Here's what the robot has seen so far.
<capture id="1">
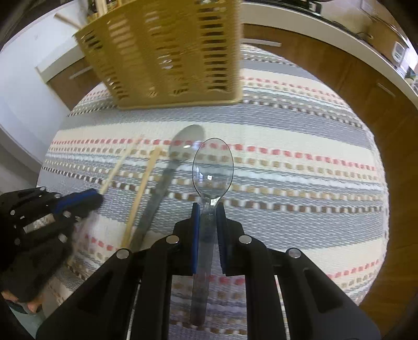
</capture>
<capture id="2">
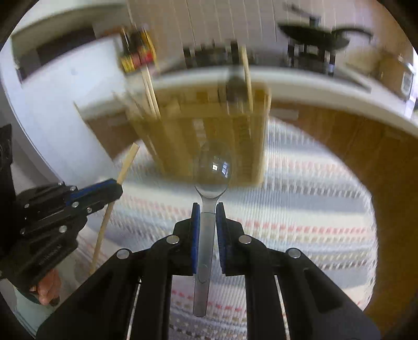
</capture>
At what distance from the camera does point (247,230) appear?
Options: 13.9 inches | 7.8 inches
7.8 inches
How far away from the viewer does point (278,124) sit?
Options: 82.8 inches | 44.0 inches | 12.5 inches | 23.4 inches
12.5 inches
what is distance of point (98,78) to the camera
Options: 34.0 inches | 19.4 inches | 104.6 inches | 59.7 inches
19.4 inches
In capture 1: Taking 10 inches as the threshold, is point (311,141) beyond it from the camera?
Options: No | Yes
No
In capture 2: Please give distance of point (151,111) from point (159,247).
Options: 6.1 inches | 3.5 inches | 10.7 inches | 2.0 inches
6.1 inches
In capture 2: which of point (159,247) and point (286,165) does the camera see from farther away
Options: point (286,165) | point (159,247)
point (286,165)
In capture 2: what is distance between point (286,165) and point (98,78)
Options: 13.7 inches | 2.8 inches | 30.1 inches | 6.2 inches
30.1 inches
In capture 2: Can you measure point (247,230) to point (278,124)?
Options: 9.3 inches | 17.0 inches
9.3 inches
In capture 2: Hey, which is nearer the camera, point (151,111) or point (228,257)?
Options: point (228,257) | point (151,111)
point (228,257)
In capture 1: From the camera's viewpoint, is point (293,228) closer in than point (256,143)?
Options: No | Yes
Yes
